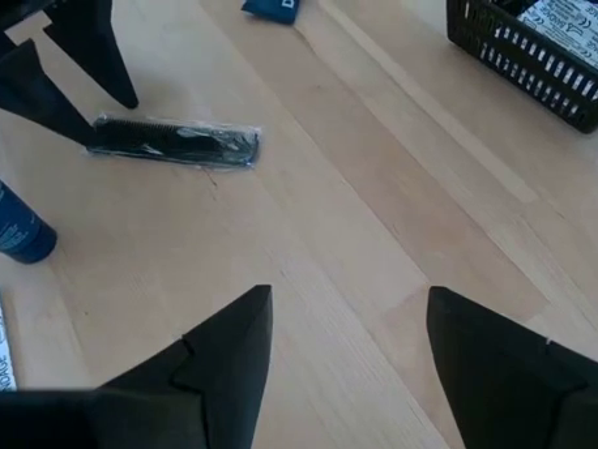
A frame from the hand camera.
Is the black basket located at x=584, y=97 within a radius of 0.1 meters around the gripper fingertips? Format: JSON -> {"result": false}
